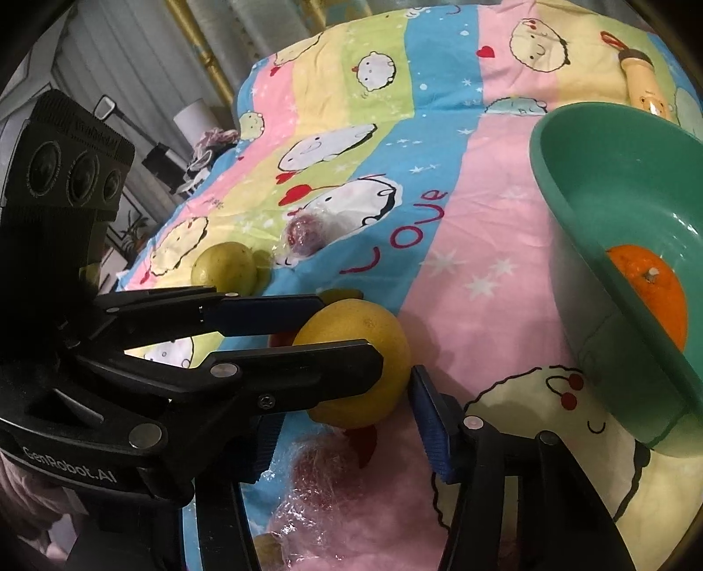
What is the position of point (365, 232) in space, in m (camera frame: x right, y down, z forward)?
(0.012, -0.052, 0.202)

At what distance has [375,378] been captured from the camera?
86mm

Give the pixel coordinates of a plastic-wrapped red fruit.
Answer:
[329,492]

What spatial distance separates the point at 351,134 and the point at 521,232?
1.041ft

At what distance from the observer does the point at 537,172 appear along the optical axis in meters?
0.072

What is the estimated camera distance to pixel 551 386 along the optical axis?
0.301ft

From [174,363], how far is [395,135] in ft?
1.190

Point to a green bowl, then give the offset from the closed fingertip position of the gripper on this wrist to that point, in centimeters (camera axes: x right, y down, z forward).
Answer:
(571, 281), offset (8.5, -4.4, -5.0)

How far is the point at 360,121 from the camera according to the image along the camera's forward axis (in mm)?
405

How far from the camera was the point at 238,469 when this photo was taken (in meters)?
0.055

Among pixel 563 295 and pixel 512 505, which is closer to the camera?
pixel 512 505

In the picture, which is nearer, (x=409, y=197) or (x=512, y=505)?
(x=512, y=505)

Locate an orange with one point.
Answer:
(650,290)

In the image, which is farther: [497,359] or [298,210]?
[298,210]

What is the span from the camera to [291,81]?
412 millimetres

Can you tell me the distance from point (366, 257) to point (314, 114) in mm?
435

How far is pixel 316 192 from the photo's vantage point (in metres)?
0.276

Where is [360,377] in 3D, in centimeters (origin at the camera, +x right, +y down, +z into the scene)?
(0.4, 2.4, 8.4)

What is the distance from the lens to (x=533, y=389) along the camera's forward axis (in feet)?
0.314

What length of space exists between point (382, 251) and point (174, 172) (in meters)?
1.416
